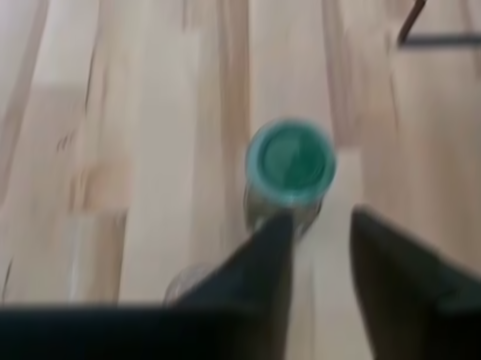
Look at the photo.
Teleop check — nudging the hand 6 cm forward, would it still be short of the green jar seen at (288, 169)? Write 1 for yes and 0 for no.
1
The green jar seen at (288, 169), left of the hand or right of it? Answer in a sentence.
Compared with the jaws, the green jar seen at (288, 169) is off to the left.
